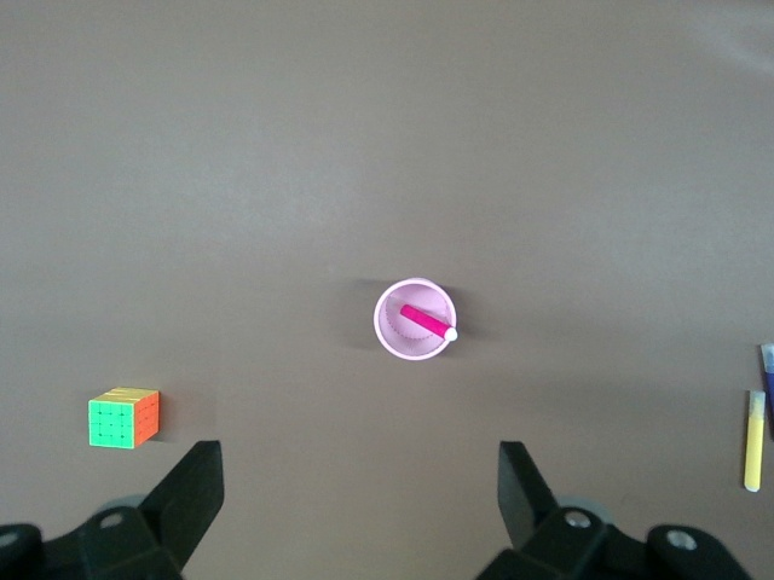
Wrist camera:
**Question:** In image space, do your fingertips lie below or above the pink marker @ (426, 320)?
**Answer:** Below.

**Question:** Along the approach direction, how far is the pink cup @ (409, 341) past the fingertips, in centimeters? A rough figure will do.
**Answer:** 42 centimeters.

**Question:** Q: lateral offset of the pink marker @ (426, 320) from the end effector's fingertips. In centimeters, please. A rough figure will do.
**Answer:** 5 centimeters to the right.

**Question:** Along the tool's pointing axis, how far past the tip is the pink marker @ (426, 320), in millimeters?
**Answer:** 367 millimeters.

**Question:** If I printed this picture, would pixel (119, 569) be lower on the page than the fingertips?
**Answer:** Yes.

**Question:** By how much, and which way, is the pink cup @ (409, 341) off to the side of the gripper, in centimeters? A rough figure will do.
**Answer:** 3 centimeters to the right.

